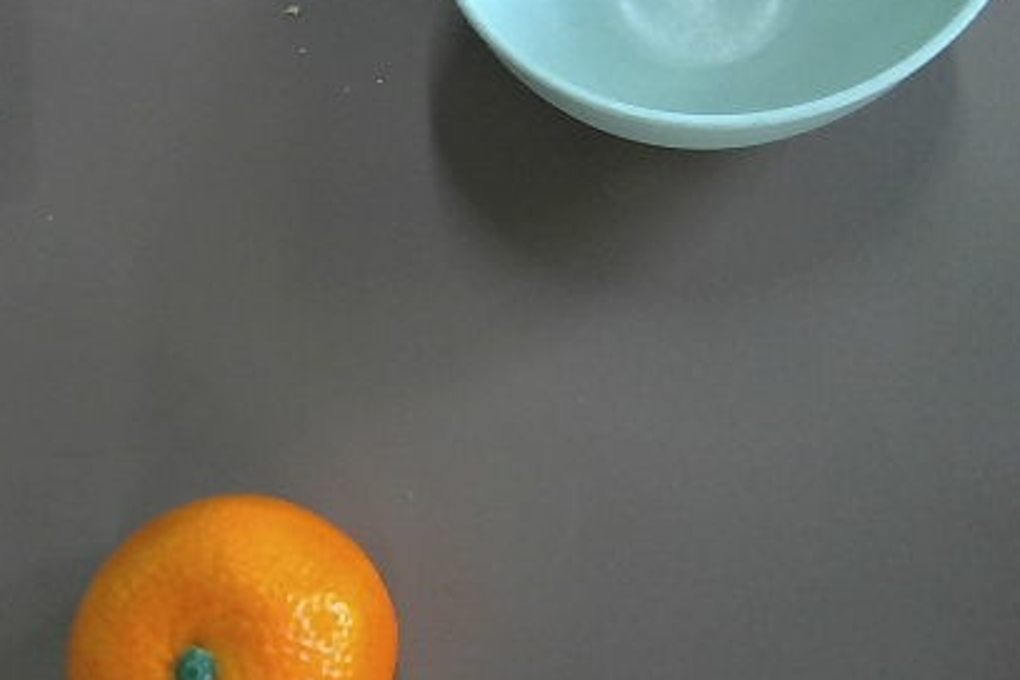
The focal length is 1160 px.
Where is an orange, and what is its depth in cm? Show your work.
Location: (233, 638)
Edges: (71, 662), (393, 662)
Size in pixels = 393 - 71 = 322 px
True size: about 6.9 cm
Depth = focal length * true size / size in pixels = 1160 * 6.9 / 322 = 24.9 cm
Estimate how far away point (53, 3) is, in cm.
35.5
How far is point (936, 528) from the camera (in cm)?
26.9
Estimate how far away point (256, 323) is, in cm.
31.4
